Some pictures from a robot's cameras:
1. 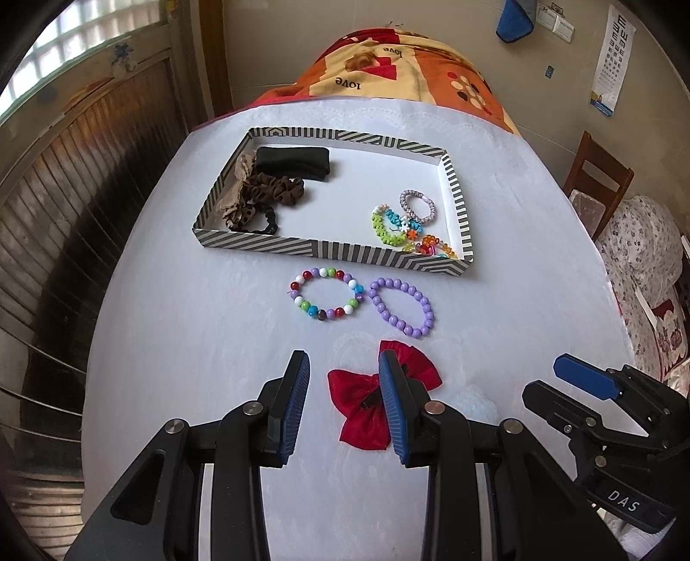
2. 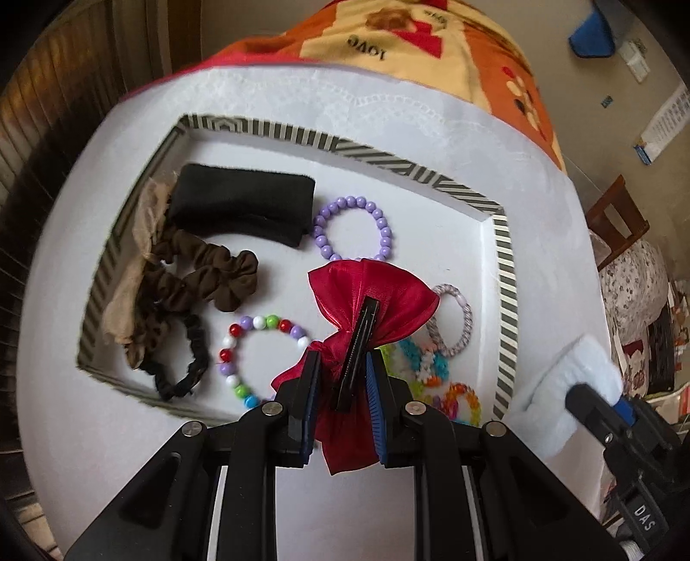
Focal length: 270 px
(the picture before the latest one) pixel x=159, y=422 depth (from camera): 195mm
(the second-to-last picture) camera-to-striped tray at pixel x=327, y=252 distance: 291mm
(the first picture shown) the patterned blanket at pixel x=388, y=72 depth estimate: 436mm
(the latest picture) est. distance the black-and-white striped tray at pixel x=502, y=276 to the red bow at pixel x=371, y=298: 172mm
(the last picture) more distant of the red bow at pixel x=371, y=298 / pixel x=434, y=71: pixel x=434, y=71
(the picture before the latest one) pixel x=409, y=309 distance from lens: 281mm
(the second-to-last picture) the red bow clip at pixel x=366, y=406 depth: 212mm
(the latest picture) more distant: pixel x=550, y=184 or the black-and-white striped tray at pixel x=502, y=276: pixel x=550, y=184
